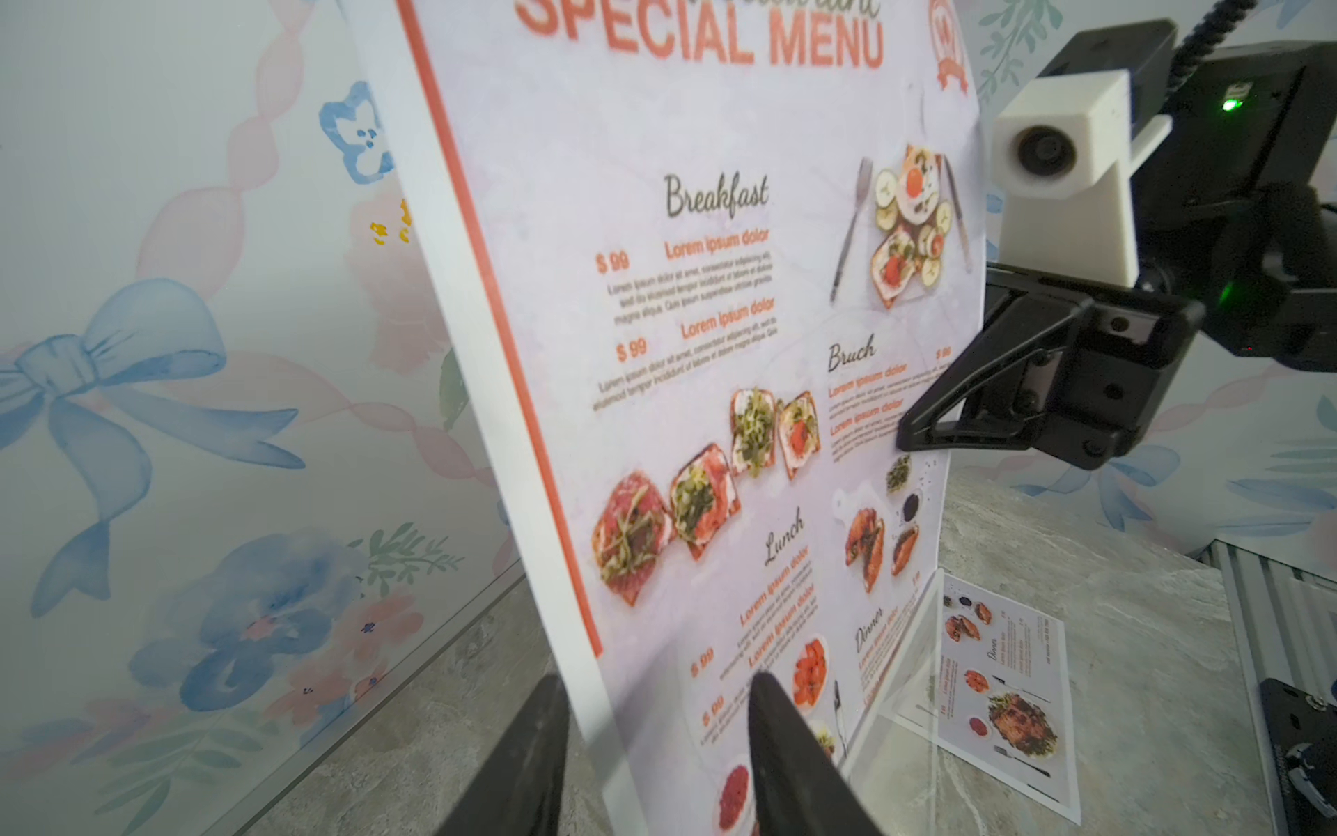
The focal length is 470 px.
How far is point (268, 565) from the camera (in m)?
0.385
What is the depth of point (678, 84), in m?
0.098
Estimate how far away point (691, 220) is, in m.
0.108
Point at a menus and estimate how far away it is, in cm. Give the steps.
Position in the image: (1005, 692)
Edges: (937, 705), (1070, 695)
Size in the image = sqrt((1070 - 937)^2 + (705 - 695)^2) = 133 px
True size ≈ 14.5 cm
Depth = focal length * true size / size in the image = 470 * 14.5 / 133 = 51.2 cm
